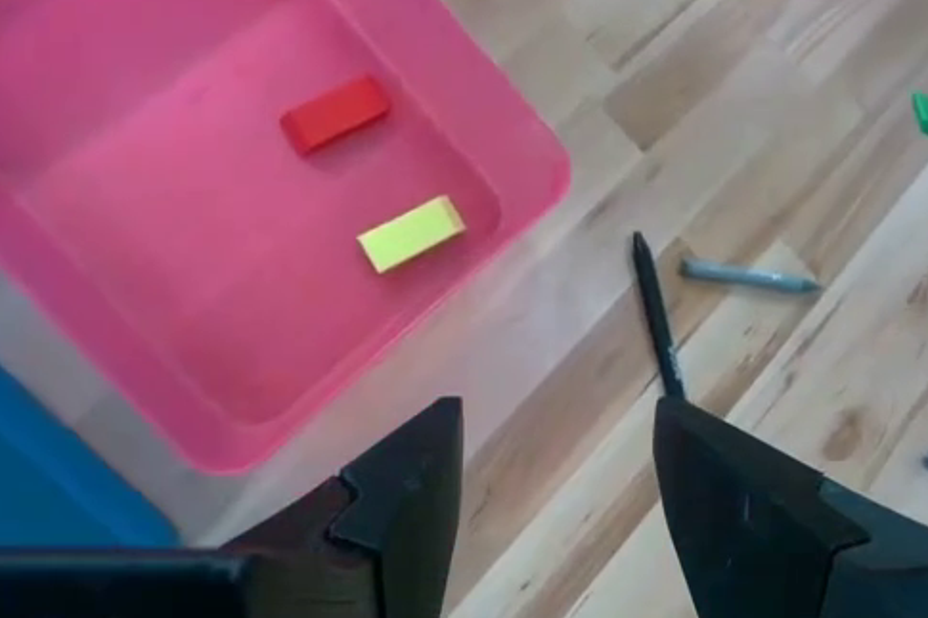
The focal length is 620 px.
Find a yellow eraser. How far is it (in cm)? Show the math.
Position in the image: (425, 226)
Opposite edges: (368, 255), (455, 211)
Size in pixels = sqrt((455 - 368)^2 + (255 - 211)^2) = 97 px
True size: about 4.8 cm
Distance = focal length * true size / size in pixels = 620 * 4.8 / 97 = 30.7 cm
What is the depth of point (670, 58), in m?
0.36
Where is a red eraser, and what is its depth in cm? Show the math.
Position in the image: (349, 106)
Opposite edges: (290, 135), (381, 91)
Size in pixels = sqrt((381 - 290)^2 + (135 - 91)^2) = 101 px
True size: about 4.9 cm
Distance = focal length * true size / size in pixels = 620 * 4.9 / 101 = 30.1 cm
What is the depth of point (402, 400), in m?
0.30
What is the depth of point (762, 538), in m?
0.07
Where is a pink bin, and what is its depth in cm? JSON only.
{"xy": [98, 85], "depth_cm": 27.6}
